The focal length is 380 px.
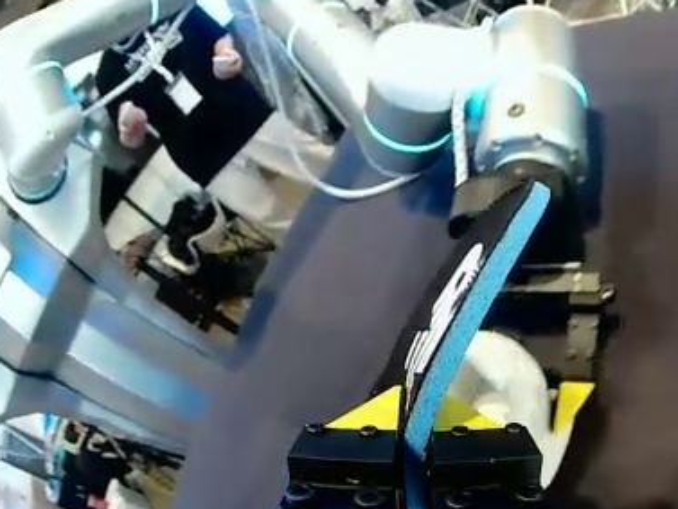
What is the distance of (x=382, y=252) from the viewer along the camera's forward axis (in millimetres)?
457

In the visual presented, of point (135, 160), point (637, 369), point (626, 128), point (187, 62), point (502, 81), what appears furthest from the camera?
point (135, 160)

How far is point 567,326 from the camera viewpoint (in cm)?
25.5

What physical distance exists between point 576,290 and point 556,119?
13.3cm

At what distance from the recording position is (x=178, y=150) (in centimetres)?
121.7

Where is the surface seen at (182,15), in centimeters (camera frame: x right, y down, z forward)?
(-25.4, -34.6, 45.0)

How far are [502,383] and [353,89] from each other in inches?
13.49

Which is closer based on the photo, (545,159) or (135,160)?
(545,159)

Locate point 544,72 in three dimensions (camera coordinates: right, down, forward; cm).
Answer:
(16.3, -15.3, 25.4)

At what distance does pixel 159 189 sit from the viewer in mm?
2591

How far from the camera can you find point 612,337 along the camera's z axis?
22.3 cm

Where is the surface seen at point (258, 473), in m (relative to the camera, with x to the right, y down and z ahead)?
(-0.104, 0.247, 0.377)

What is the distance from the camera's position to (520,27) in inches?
10.87

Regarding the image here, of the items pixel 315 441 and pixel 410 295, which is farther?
pixel 410 295

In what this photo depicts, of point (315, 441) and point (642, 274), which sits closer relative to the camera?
point (315, 441)

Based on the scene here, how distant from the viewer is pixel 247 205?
4.422ft

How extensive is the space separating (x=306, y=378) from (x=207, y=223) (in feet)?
6.050

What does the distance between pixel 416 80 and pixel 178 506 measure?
0.617 metres

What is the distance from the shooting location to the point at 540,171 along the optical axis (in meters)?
0.229

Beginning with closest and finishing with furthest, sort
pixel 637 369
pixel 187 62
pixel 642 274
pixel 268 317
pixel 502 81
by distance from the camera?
pixel 637 369 → pixel 642 274 → pixel 502 81 → pixel 268 317 → pixel 187 62

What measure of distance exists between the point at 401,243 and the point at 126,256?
1.043 meters

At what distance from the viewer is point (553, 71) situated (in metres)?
0.252

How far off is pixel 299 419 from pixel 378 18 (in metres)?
4.190
